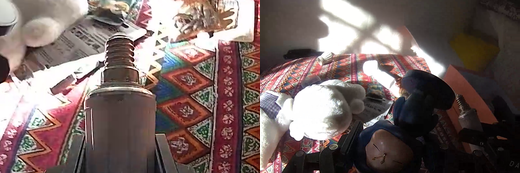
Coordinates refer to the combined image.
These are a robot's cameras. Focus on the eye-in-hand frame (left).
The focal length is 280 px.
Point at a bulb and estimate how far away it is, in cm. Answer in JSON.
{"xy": [119, 165], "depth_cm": 10.1}
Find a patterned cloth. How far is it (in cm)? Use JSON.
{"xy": [189, 93], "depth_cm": 26.9}
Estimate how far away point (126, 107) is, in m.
0.10
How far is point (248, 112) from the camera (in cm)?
24.1
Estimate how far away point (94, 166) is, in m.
0.10
